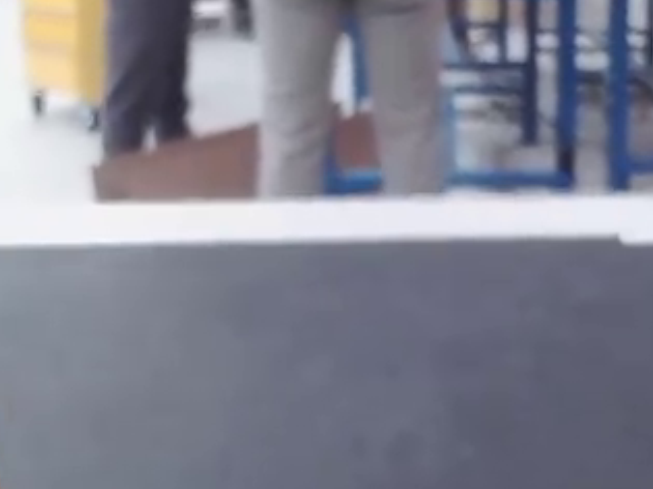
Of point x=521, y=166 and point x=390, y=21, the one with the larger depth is point x=521, y=166.
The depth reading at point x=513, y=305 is 0.87 metres.
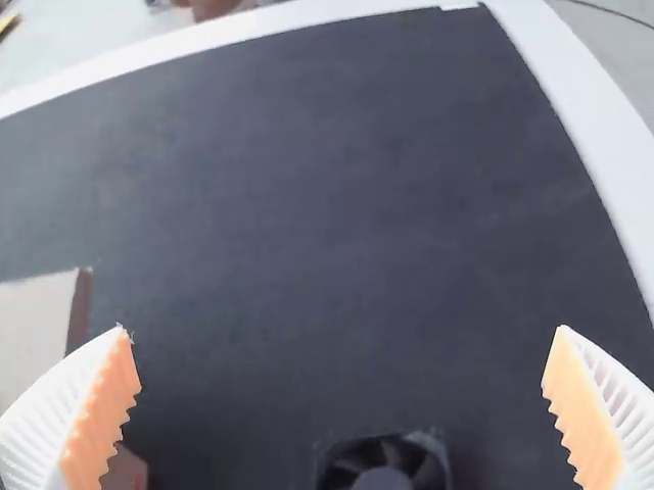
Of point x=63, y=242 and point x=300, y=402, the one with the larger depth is point x=63, y=242.
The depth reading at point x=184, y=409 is 0.45 metres.
